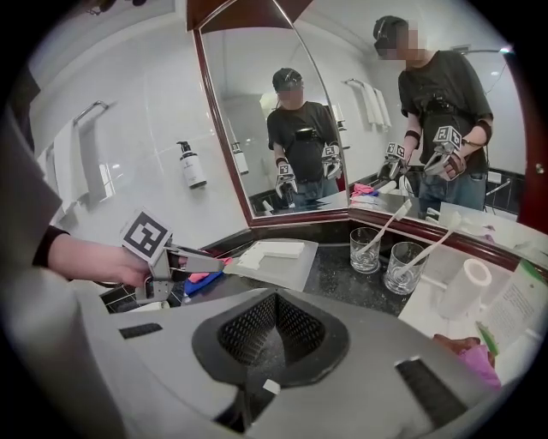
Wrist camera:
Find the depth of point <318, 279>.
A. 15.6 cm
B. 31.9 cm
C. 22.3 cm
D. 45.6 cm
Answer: B
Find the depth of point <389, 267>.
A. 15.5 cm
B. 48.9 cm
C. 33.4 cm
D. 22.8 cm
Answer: D
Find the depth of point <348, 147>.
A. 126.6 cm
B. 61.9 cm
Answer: B
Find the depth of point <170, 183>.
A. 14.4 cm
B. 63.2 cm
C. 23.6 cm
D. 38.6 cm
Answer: D
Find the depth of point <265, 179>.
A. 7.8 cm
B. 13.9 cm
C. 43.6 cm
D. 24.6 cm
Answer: C
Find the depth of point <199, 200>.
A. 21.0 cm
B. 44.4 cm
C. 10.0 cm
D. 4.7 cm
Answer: B
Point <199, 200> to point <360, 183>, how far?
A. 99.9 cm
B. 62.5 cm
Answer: A
